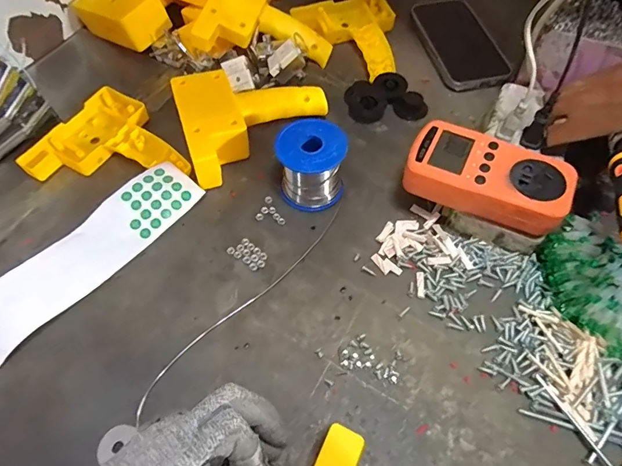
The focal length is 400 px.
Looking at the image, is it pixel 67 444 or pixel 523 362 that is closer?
pixel 67 444

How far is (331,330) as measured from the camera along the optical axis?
0.33 meters

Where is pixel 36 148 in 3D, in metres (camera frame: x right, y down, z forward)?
(-0.279, -0.087, 0.403)

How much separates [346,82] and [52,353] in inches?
16.26

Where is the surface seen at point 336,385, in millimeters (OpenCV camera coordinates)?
(19, 116, 306)

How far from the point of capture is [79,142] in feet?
1.41

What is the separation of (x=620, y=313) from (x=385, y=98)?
29.5 centimetres

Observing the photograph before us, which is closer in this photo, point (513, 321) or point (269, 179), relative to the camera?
point (513, 321)

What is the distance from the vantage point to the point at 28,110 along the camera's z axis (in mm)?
422

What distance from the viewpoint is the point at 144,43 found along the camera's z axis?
0.48 m

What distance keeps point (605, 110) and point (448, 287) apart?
205 mm

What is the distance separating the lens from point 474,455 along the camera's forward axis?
0.930 feet

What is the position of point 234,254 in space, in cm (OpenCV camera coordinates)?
(-6.9, 2.0, 36.1)

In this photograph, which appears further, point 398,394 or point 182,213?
point 182,213

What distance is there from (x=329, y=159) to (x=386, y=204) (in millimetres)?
79

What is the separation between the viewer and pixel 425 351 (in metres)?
0.32

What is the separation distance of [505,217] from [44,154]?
440 mm

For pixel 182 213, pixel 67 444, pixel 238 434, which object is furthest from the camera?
pixel 182 213

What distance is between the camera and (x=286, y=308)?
0.34 metres

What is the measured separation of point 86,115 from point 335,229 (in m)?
0.31

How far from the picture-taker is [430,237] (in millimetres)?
364

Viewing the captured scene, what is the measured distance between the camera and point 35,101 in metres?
0.43

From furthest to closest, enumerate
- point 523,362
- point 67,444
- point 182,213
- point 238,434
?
point 182,213 > point 523,362 > point 67,444 > point 238,434
